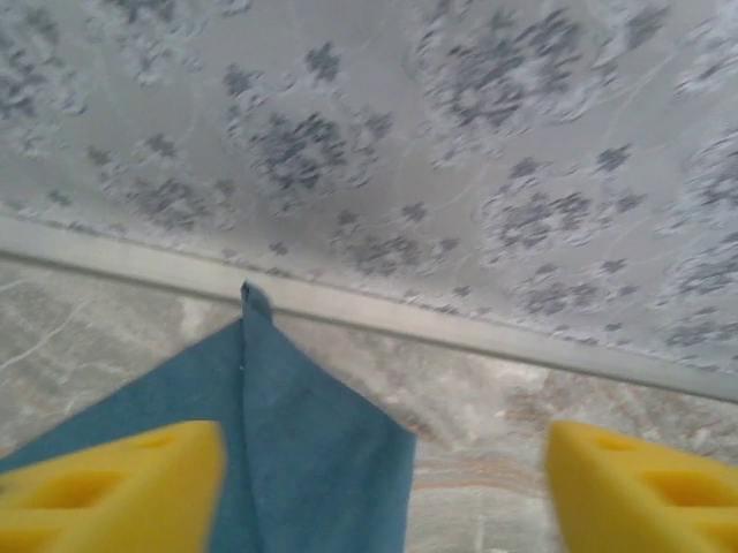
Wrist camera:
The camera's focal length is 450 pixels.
the camera and the metal rail at (x=461, y=328) less than 20cm apart? Answer: Nope.
what is distance of pixel (x=305, y=239) to the camera
In cm, please. Leave out the unit. Answer: 24.7
From this vantage point, how far off is pixel (x=107, y=460) in cm? Leave out the unit. Answer: 7.3
